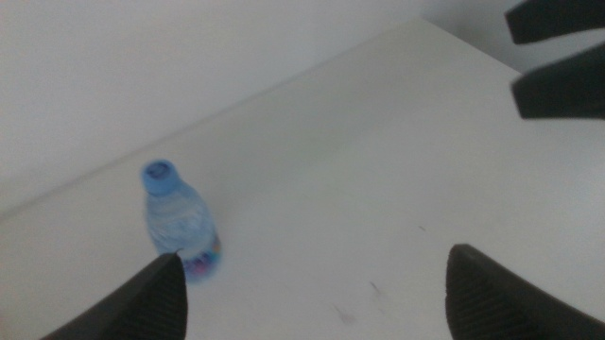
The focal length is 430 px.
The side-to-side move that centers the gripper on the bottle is 4.9 inches to the left.
